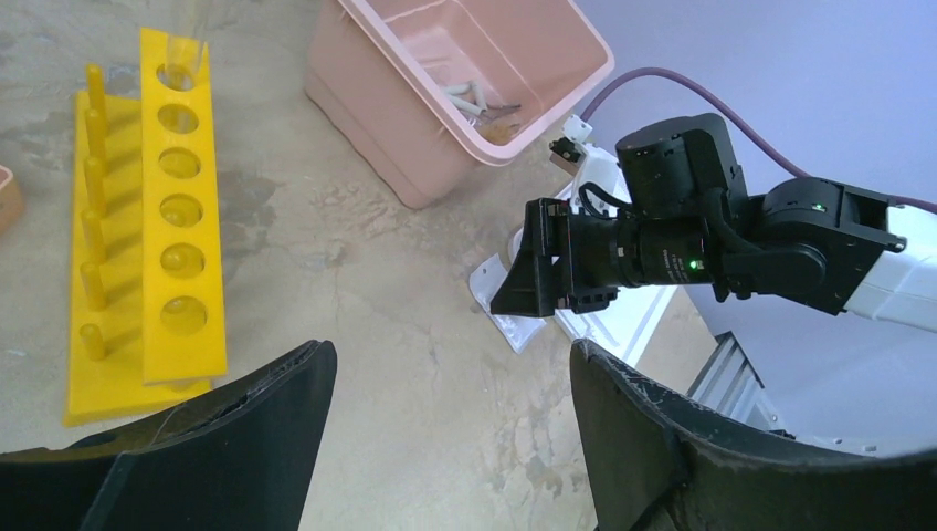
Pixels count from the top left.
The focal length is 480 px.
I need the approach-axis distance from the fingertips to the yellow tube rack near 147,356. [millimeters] About 47 mm
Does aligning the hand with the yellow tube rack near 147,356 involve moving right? No
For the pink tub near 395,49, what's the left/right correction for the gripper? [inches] Left by 2.0 in
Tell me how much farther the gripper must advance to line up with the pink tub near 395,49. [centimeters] About 26.8 cm
